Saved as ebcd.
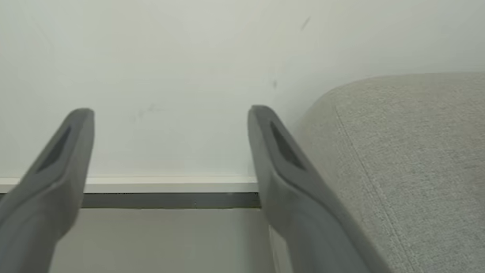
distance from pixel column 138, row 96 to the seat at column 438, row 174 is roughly 0.38 m
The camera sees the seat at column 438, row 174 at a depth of 0.30 m.
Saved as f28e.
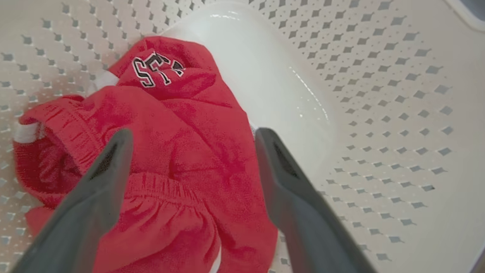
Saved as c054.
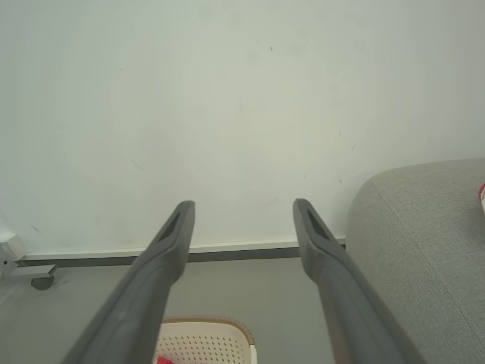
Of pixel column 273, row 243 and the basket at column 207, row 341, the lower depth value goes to the basket at column 207, row 341.
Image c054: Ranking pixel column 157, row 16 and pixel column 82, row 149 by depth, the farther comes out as pixel column 82, row 149.
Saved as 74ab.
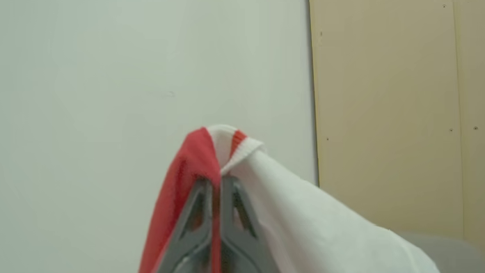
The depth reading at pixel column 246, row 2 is 1.18 m.
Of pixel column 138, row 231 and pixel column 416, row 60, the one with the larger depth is pixel column 416, row 60.
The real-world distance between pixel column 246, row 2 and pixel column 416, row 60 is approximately 0.60 m.
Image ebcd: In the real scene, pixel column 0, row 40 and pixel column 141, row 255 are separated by 0.38 m, point to point.
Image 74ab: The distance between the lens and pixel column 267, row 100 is 1.25 m.
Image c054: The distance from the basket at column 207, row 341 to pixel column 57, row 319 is 0.52 m.
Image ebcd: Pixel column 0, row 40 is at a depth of 0.46 m.
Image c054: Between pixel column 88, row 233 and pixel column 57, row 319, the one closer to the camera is pixel column 57, row 319.
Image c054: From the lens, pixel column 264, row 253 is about 0.77 m away.
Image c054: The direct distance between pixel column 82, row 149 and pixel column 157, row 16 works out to 0.40 m.
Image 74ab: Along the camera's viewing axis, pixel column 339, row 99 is 1.32 m out.
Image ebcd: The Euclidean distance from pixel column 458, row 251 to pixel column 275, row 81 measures 0.33 m.
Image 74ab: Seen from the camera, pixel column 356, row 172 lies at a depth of 1.29 m.
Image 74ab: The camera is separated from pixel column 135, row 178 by 0.69 m.
